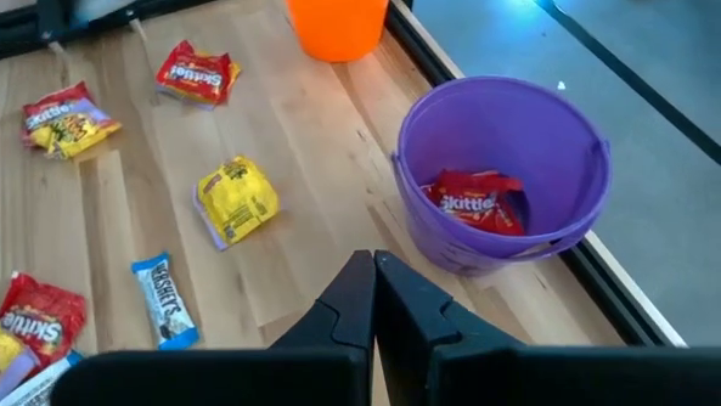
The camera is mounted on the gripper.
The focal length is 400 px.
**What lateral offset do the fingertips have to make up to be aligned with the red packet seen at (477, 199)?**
right: 0.114m

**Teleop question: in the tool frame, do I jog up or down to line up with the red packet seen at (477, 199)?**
down

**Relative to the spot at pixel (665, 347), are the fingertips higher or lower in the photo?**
higher

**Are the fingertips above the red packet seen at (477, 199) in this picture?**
no

